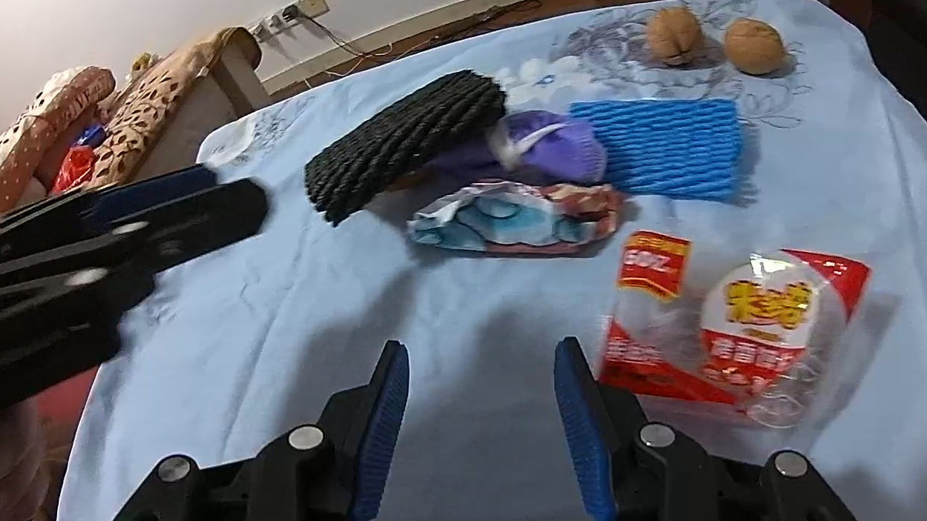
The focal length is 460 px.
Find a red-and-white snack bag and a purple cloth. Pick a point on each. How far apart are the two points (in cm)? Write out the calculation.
Red-and-white snack bag: pixel (745, 344), depth ~ 11.7 cm
Purple cloth: pixel (568, 154), depth ~ 18.6 cm
Gap in the image plane ~ 7.9 cm
Depth gap = 18.6 - 11.7 = 6.9 cm
Straight-line distance = sqrt(gap in the image plane**2 + depth gap**2) = sqrt(7.9**2 + 6.9**2) = 10.5 cm
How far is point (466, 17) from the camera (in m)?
1.586
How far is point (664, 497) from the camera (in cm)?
6.1
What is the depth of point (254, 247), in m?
0.257
